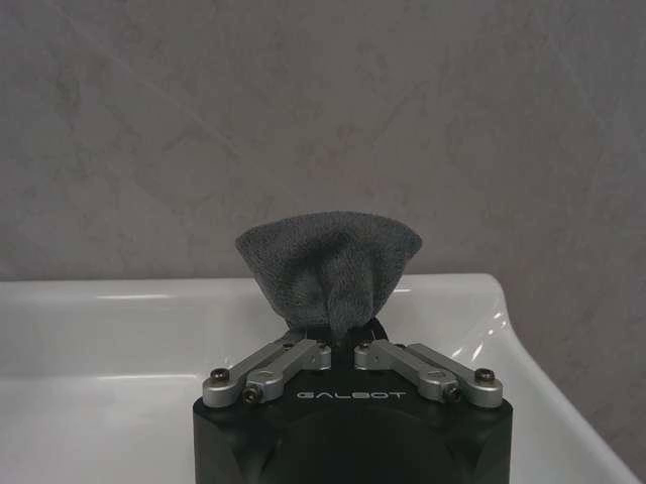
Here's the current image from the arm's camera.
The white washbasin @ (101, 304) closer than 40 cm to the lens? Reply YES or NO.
YES
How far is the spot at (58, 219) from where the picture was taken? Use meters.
About 0.273 m
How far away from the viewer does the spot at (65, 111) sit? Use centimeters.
About 24.3 cm
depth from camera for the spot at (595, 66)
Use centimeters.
About 26.8 cm
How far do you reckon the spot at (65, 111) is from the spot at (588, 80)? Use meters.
About 0.349 m
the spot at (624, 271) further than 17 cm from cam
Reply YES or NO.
YES
